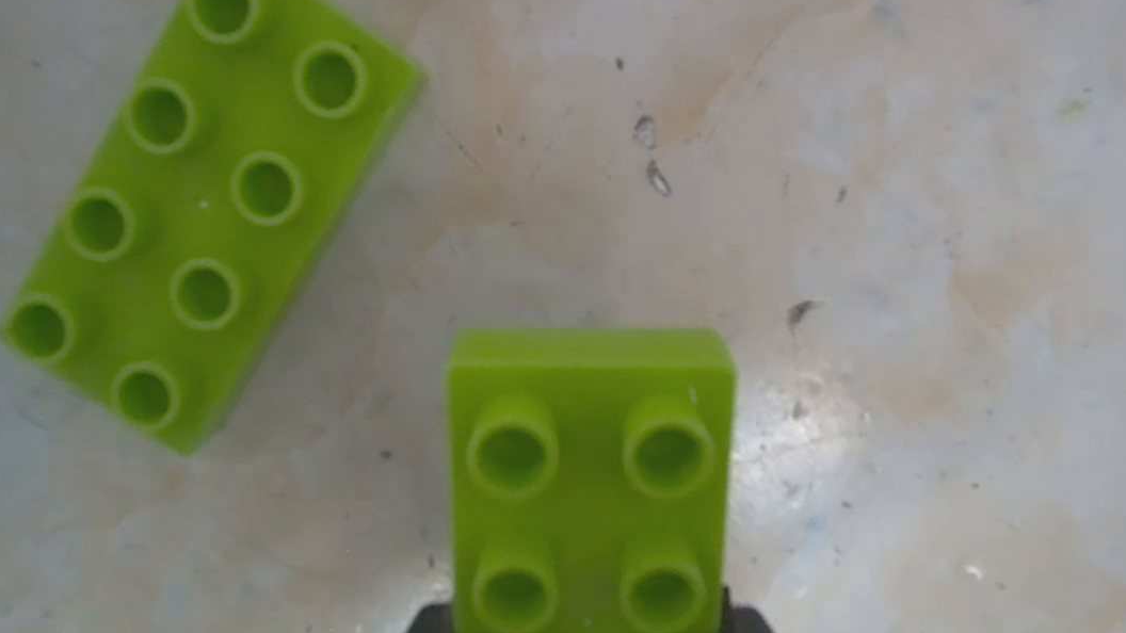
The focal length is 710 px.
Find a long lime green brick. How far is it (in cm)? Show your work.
Pixel: (269, 96)
Opposite edges: (89, 397), (323, 1)
Apparent span = √((323 − 89)² + (397 − 1)²) = 460 px
True span ≈ 6.0 cm
Distance from the camera = focal length × true span / apparent span = 710 × 6.0 / 460 = 9.3 cm
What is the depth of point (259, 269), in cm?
9.8
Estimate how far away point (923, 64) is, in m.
0.11
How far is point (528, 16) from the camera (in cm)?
10.4
